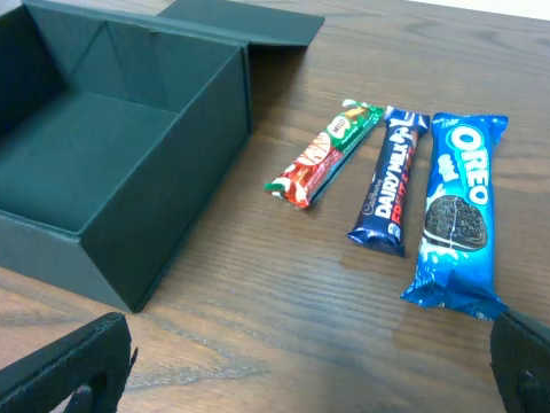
Estimate how far the spot at pixel x=42, y=70 lies from the spot at pixel x=454, y=84 in the physical scene. Report lengths in m.

roughly 0.392 m

Estimate how far the spot at pixel x=426, y=127 lies from the spot at pixel x=191, y=135 in the physical scene. Report lengths in m.

roughly 0.196 m

Estimate how far the spot at pixel x=380, y=78 lies from the spot at pixel x=182, y=302 in the physical scene. Report lengths in m.

roughly 0.296 m

